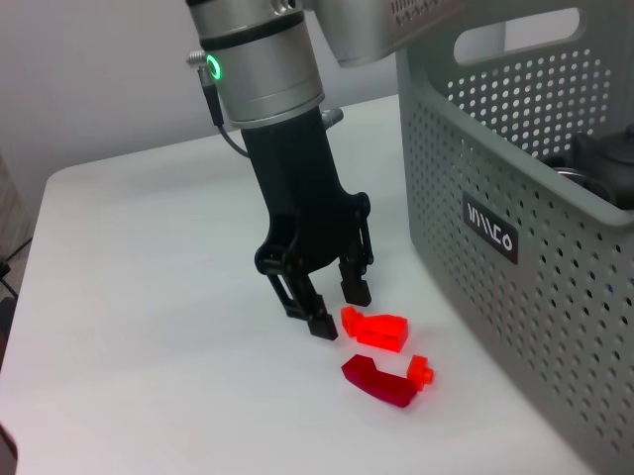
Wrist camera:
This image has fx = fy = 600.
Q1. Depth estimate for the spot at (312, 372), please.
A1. 40.2 cm

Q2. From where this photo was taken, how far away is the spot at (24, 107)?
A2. 71.8 cm

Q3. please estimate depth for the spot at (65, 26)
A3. 68.3 cm

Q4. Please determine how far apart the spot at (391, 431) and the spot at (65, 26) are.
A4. 58.6 cm

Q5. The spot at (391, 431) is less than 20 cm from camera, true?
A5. no

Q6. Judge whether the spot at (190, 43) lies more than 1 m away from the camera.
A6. no

